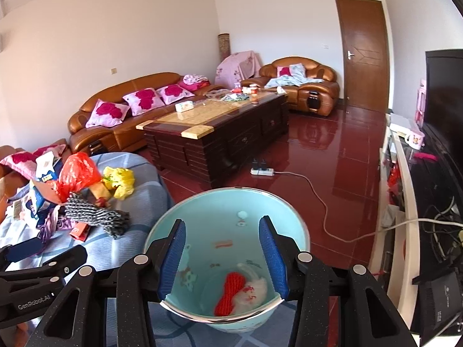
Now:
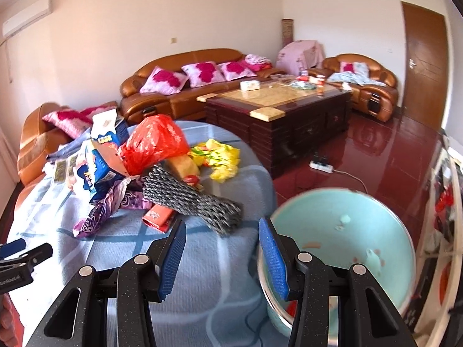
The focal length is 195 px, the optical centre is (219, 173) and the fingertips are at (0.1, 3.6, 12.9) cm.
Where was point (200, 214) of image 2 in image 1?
[100, 223]
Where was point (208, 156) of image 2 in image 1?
[110, 180]
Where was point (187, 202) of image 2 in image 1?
[91, 215]
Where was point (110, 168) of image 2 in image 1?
[45, 199]
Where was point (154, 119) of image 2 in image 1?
[74, 157]
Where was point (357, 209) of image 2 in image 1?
[250, 203]
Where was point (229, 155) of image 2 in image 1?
[120, 177]
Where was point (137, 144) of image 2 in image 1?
[65, 178]
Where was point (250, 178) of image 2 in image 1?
[144, 192]
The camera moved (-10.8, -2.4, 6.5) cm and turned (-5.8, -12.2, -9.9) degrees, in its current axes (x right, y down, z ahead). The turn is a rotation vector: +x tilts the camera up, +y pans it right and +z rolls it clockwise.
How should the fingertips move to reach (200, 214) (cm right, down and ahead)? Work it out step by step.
Same point in image 1: (100, 223)
Lens distortion: too large to triangulate
Depth ≈ 21.0 cm
Right of the camera = (x - centre x) · depth / focal length = (200 - 219) · 21.0 / 195 = -2.0 cm
Down from the camera = (y - centre y) · depth / focal length = (214 - 173) · 21.0 / 195 = 4.4 cm
Offset = (right, down, depth) - fingertips = (-2.0, 4.4, 21.0) - (0.1, 3.6, 12.9) = (-2.1, 0.8, 8.1) cm
Between the fingers? no
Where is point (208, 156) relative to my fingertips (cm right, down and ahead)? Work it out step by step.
Same point in image 1: (110, 180)
Lens distortion: too large to triangulate
Depth ≈ 28.8 cm
Right of the camera = (x - centre x) · depth / focal length = (208 - 219) · 28.8 / 195 = -1.6 cm
Down from the camera = (y - centre y) · depth / focal length = (156 - 173) · 28.8 / 195 = -2.5 cm
Offset = (right, down, depth) - fingertips = (-1.6, -2.5, 28.8) - (0.1, 3.6, 12.9) = (-1.7, -6.1, 15.9) cm
Between the fingers? no
